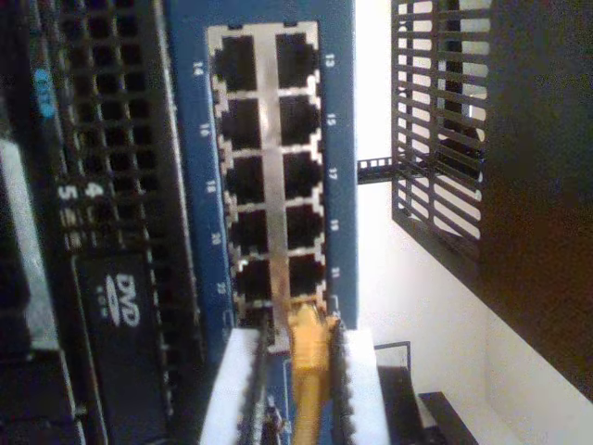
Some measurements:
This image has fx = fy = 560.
How far does the blue switch at <338, 139> lie from the point of view of this shot? Approximately 14.4 centimetres.
Compared with the spot at pixel <111, 391>, is the spot at pixel <277, 399> closer to the camera? (Y/N) N
Let me know the depth of the spot at pixel <82, 419>. Around 14.3 centimetres.
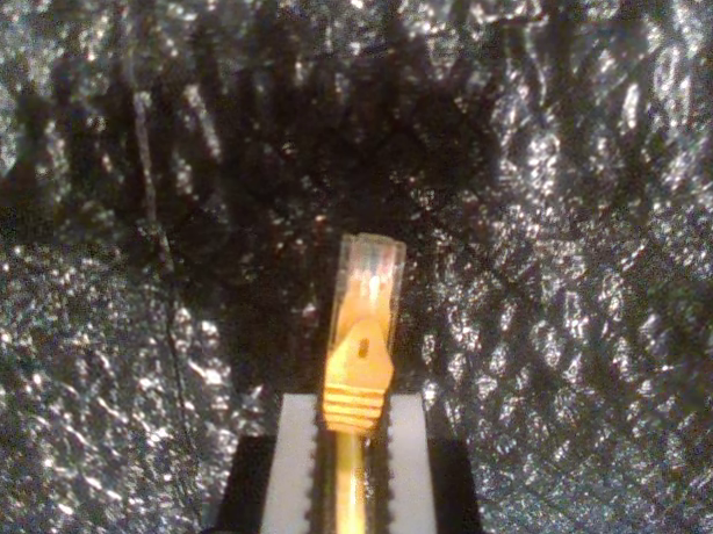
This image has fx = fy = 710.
How far does the black bubble-wrap mat at <584, 333> lie from the point of view of this shot? Approximately 15.8 centimetres.
Let me know the depth of the spot at pixel <619, 374>. Around 16.6 centimetres.
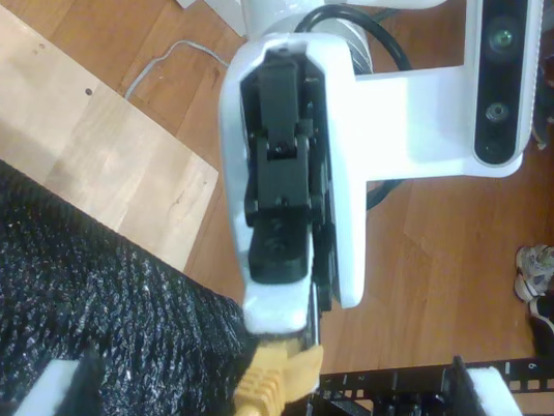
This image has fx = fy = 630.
How far does the spot at pixel <138, 336> lie from the point of view of this shot? Approximately 53.8 centimetres.
Let me know the depth of the spot at pixel <98, 319>. Around 51.7 centimetres.
